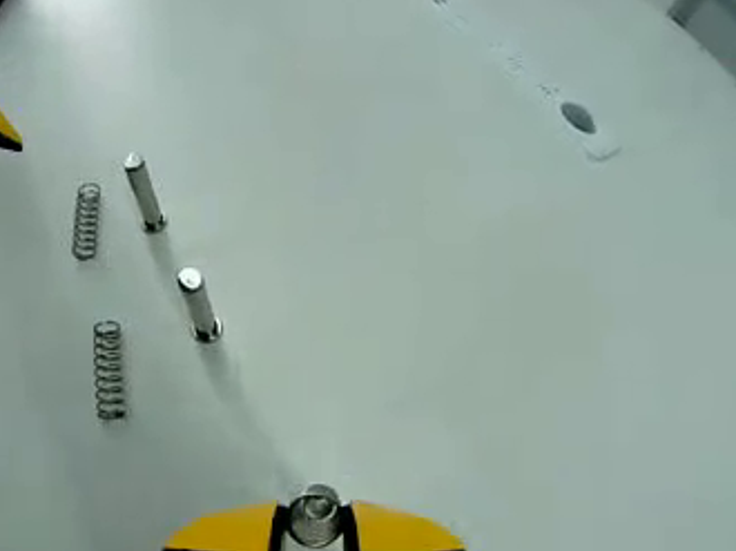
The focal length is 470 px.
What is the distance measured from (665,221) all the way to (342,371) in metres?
0.320

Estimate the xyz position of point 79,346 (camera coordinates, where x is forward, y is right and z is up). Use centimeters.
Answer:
(22.5, -16.0, -4.0)

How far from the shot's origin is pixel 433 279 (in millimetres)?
286

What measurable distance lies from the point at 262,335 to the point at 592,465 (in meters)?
0.210

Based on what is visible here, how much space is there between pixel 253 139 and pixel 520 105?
9.47 inches

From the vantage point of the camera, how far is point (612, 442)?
253mm

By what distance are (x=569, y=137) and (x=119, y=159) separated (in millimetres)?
373

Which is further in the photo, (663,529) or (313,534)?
(663,529)

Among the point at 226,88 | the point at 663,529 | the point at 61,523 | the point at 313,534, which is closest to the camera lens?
the point at 313,534

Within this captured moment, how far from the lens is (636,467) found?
0.247m

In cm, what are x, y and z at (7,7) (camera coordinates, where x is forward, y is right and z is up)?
(38.5, -43.4, 34.1)

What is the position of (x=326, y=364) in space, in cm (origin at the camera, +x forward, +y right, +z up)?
(24.8, -2.2, -4.8)

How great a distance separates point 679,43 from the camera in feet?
2.028

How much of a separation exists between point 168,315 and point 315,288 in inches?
3.37

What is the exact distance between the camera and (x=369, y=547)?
0.083m

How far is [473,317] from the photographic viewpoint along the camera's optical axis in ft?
0.912

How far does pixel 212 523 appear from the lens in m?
0.084

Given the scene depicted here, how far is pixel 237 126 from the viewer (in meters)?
0.323

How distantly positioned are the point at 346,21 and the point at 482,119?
17.2 centimetres

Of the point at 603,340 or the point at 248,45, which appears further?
the point at 248,45

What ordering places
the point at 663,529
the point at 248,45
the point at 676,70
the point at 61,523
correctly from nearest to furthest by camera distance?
the point at 61,523 → the point at 663,529 → the point at 248,45 → the point at 676,70

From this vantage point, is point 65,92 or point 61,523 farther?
point 65,92

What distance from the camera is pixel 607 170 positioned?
1.231ft
